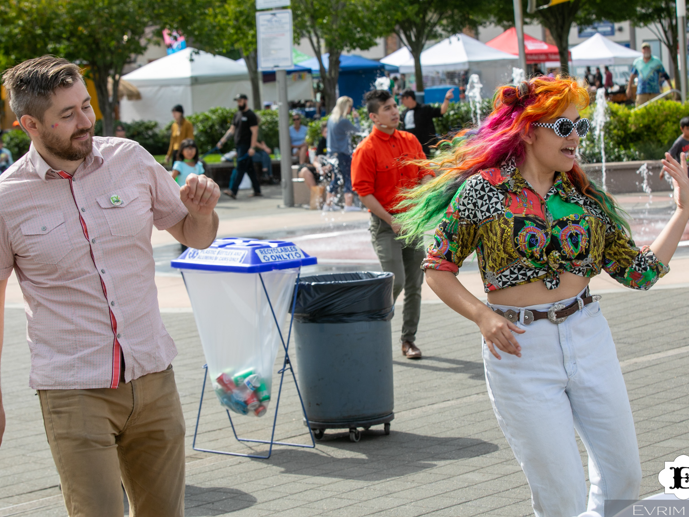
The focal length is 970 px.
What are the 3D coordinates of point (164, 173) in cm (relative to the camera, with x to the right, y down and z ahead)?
(-62, -29, 334)

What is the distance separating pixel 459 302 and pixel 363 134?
14718 mm

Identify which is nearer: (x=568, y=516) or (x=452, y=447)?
(x=568, y=516)

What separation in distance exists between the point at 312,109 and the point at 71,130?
32.0 m

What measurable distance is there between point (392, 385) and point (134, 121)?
78.2ft

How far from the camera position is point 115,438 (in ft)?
10.3

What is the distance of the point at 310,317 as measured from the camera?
558cm

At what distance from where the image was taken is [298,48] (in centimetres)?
4578

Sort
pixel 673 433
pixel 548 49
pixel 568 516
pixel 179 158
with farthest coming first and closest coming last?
pixel 548 49 > pixel 179 158 > pixel 673 433 > pixel 568 516

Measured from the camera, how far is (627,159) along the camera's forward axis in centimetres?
1740

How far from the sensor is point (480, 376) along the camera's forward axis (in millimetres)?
6772

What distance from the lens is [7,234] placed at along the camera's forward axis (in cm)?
305

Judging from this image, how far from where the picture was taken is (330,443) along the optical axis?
565 centimetres

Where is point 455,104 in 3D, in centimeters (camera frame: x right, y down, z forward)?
(232, -322, 2026)

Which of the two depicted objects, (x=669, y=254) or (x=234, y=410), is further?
(x=234, y=410)

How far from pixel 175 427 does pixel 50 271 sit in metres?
0.65

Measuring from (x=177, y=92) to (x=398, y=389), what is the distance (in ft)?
82.5

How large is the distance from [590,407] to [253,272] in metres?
2.47

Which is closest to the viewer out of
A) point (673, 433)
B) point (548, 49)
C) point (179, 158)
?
point (673, 433)

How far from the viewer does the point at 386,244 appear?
6982 millimetres

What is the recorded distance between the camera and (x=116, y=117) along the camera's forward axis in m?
31.4

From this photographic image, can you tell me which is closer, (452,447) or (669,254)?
(669,254)

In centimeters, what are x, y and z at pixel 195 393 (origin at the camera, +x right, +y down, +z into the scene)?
(-103, 94, 671)
